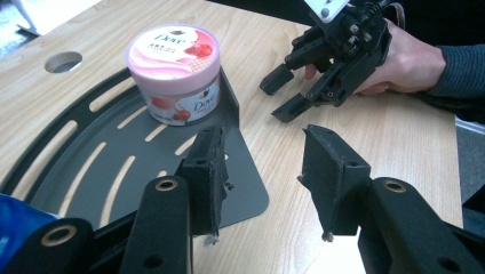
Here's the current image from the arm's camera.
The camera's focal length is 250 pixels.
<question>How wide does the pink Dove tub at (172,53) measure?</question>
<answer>About 8.6 cm across.</answer>
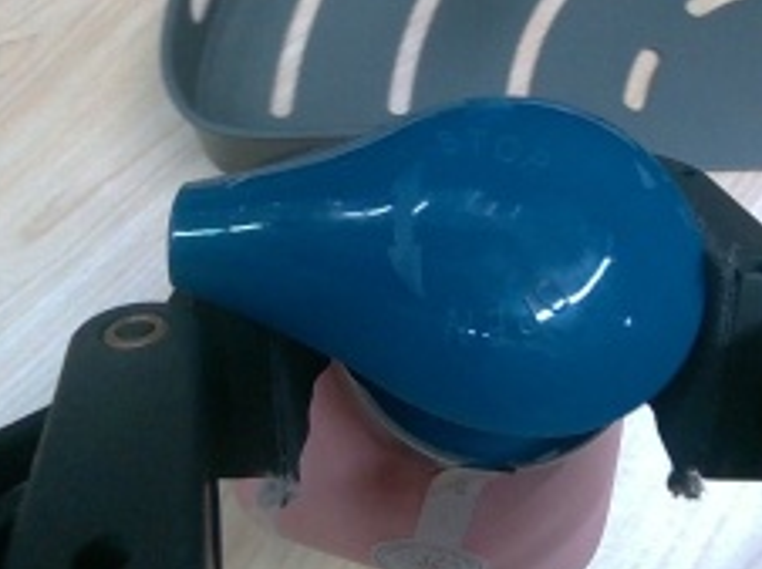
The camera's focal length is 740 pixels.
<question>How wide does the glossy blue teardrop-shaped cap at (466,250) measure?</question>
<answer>About 4.6 cm across.</answer>
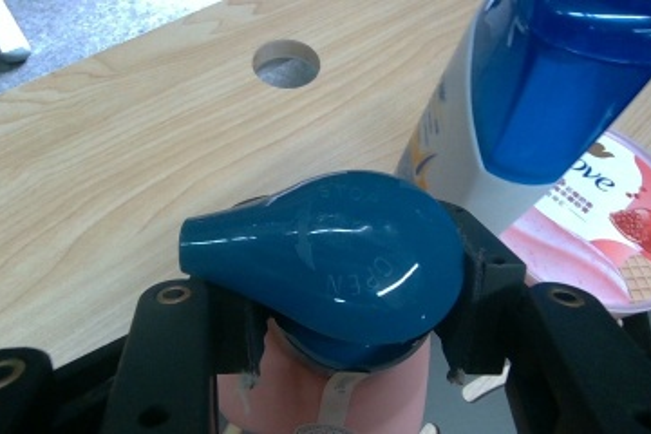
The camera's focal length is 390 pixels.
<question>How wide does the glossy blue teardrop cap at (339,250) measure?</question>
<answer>About 4.4 cm across.</answer>
